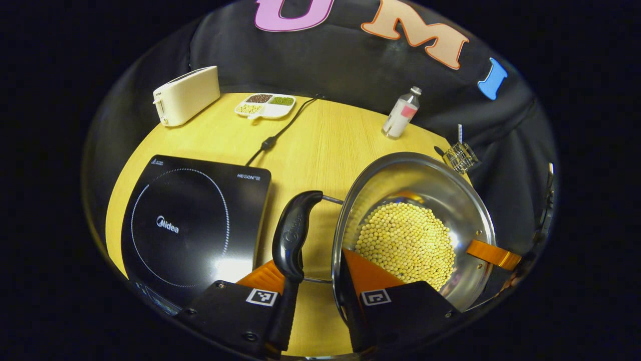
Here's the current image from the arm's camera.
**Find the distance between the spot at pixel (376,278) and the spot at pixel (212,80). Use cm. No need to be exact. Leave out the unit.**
66

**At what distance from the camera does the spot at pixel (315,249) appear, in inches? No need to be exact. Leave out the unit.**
8

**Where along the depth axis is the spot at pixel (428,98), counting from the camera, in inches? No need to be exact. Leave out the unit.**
16

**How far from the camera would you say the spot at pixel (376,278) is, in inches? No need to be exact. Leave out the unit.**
3

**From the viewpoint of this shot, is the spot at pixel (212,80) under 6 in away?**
no

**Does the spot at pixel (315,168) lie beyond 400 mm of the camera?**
no

